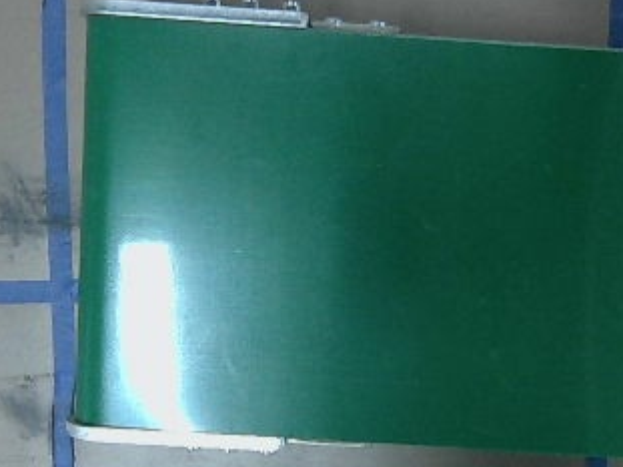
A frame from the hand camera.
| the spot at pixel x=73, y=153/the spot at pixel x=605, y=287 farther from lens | spot at pixel x=73, y=153 |
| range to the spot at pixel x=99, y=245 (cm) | 34.5 |
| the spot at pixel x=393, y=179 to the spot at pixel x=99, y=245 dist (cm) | 11.1 |
